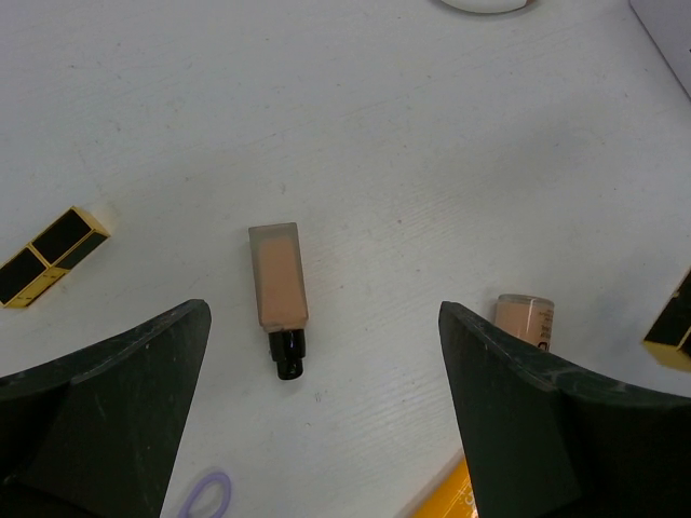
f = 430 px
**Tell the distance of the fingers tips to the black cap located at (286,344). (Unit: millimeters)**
131 mm

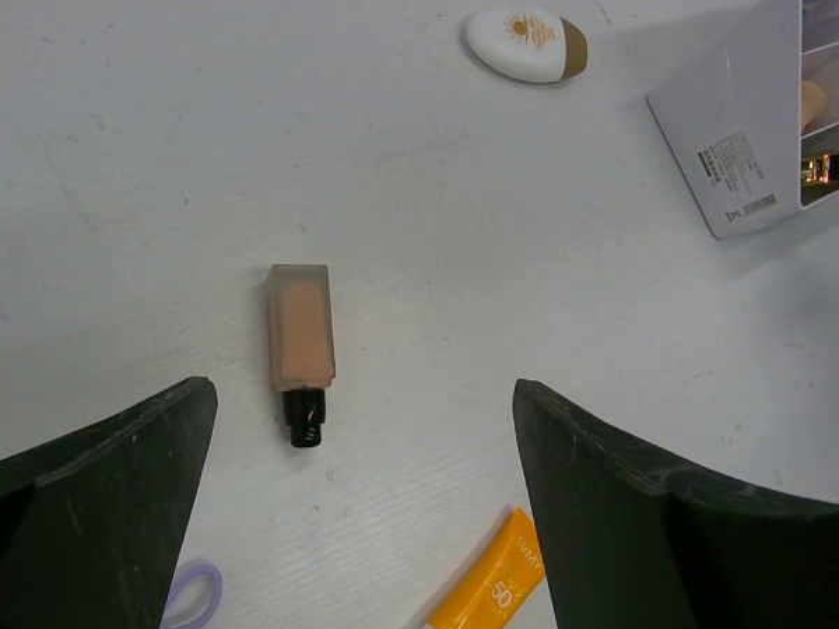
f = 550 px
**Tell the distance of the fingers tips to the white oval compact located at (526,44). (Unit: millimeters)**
362 mm

